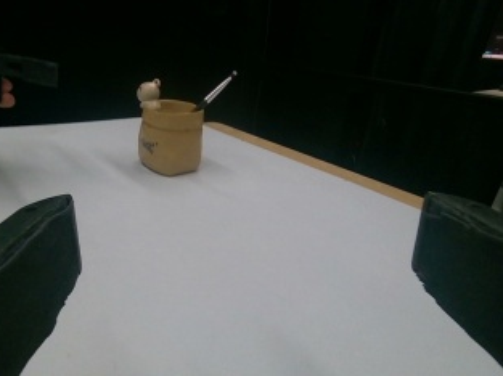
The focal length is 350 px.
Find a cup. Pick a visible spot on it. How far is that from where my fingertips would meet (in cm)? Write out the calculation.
Where the fingertips would meet: at (242, 203), depth ≈ 11.2 cm
Cup: at (171, 129), depth ≈ 39.9 cm
Ahead = object depth - fingertip depth = 39.9 - 11.2 = 28.7 cm
Right of the fingertips ≈ -5.9 cm
Down from the fingertips ≈ -6.8 cm
Total distance = sqrt(ahead^2 + right^2 + down^2) = sqrt(28.7^2 + (-5.9)^2 + (-6.8)^2) = 30.1 cm
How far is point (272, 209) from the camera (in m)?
0.367
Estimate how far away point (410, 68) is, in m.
1.669
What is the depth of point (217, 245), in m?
0.295
